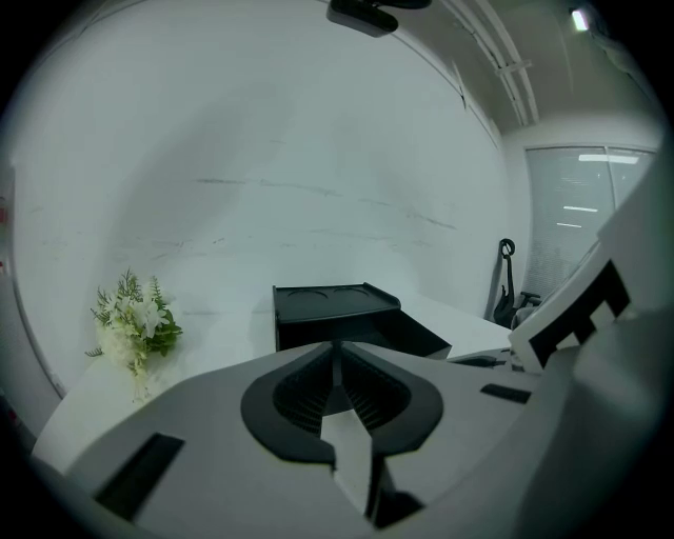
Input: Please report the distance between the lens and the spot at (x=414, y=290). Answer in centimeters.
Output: 58.9
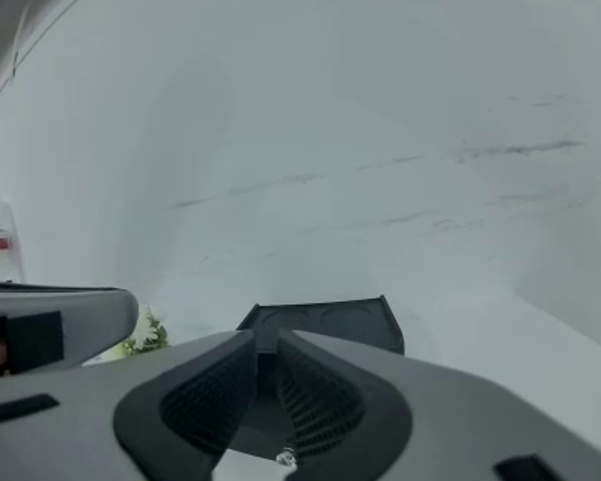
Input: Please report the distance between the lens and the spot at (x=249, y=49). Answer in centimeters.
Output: 38.1
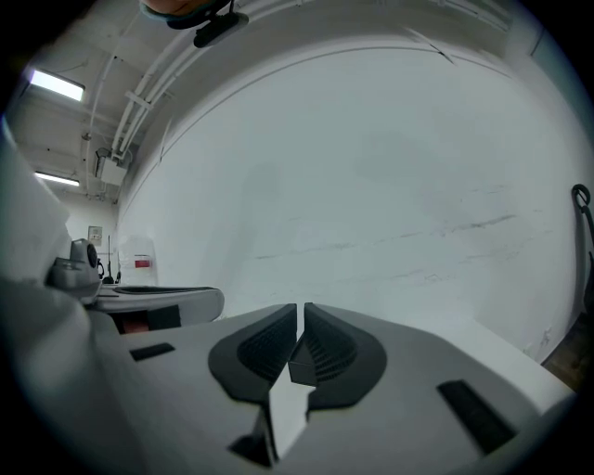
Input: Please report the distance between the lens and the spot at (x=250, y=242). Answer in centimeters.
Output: 48.8
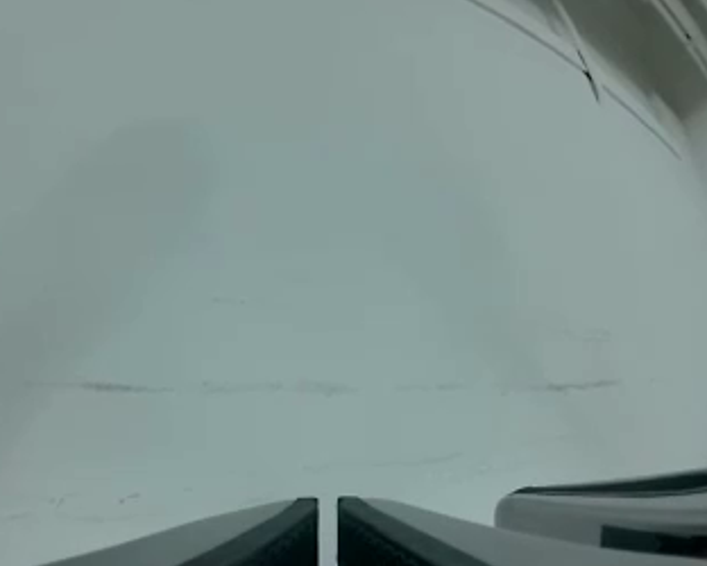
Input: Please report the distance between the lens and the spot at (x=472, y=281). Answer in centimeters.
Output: 54.4
